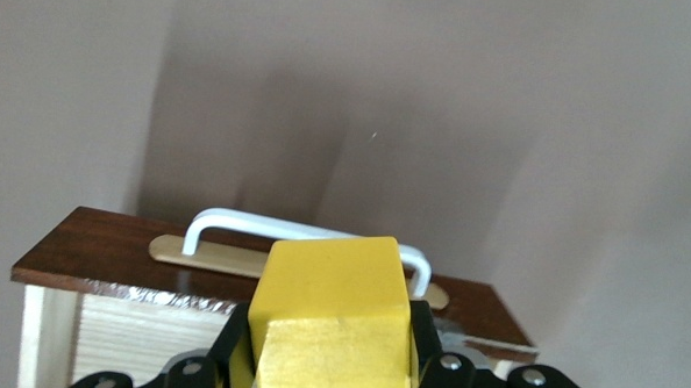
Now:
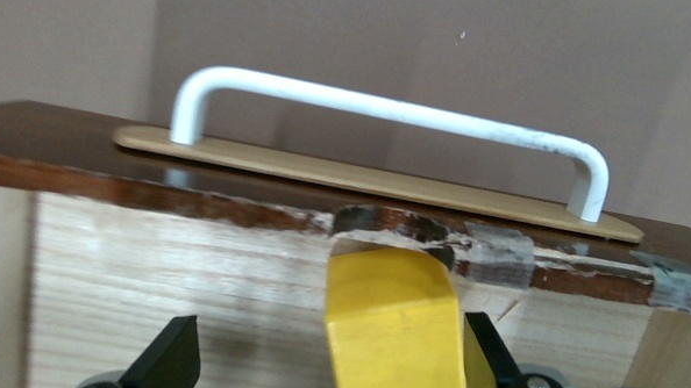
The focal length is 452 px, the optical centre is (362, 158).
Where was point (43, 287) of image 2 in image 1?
[87, 318]
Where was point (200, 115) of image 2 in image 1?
[198, 235]
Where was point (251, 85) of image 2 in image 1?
[229, 225]
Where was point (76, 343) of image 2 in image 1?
[106, 350]
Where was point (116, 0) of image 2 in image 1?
[121, 98]
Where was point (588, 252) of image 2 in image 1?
hidden
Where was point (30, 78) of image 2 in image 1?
[51, 148]
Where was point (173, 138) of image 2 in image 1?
[184, 252]
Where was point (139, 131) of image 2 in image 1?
[163, 244]
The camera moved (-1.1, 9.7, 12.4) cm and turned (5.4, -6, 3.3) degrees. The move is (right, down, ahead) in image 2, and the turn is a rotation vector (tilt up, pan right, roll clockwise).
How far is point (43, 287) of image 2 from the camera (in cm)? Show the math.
Same point in image 1: (87, 318)
Lens distortion: small
Corrected for the turn = (87, 318) rotated by (-5.4, 6, -3.3) degrees = (149, 371)
Parallax in x = 149 − 43 = 106 px
Pixels from centre = 149 − 362 = -213 px
Depth = (focal length × move right − pixels from centre × move ahead) / parallax = (452 × (-1.1) − (-213) × 12.4) / 106 = (-497.2 − (-2641.2)) / 106 = 2144 / 106 = 20.2 cm
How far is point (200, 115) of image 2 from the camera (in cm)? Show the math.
Same point in image 1: (198, 235)
Lens distortion: small
Corrected for the turn = (198, 235) rotated by (-5.4, 6, -3.3) degrees = (253, 285)
Parallax in y = 285 − 115 = 170 px
Pixels from centre = 285 − 158 = 127 px
Depth = (focal length × move down − pixels from centre × move ahead) / parallax = (452 × 9.7 − 127 × 12.4) / 170 = (4384.4 − 1574.8) / 170 = 2809.6 / 170 = 16.5 cm
